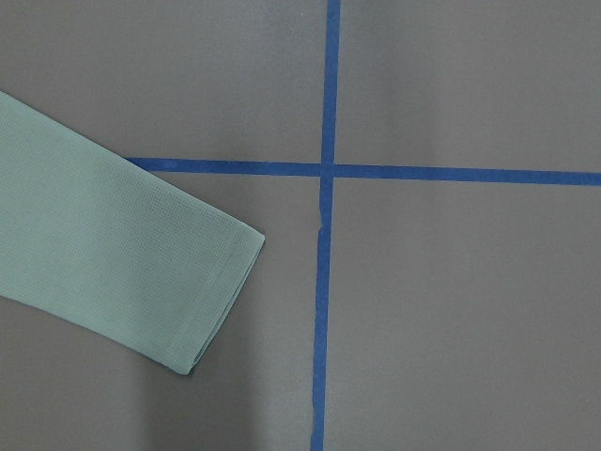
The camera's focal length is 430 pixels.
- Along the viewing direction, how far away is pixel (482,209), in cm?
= 33.4
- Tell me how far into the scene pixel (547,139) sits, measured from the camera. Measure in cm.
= 33.3
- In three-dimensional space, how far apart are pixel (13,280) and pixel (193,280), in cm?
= 14.0
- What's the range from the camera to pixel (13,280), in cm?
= 33.6
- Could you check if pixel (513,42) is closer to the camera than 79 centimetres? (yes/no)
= Yes.
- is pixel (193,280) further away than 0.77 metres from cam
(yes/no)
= No.
